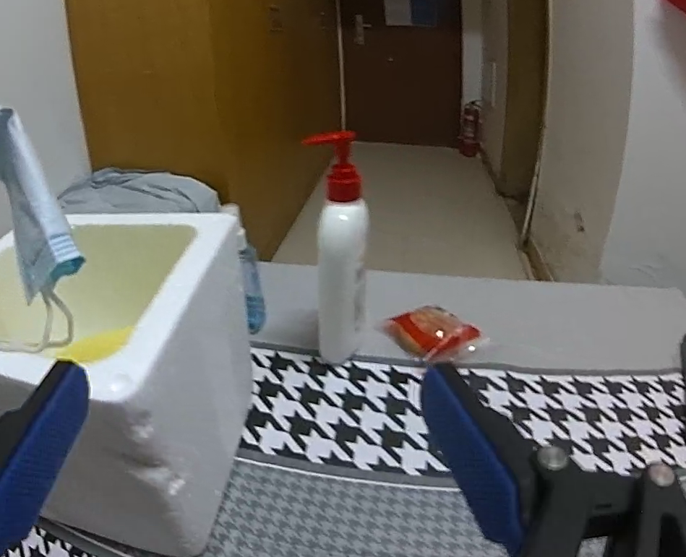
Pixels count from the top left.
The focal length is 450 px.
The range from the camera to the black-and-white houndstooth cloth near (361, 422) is 0.339m.
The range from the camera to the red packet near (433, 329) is 0.403m.
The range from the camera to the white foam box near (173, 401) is 0.181m.
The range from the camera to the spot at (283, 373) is 0.385m.
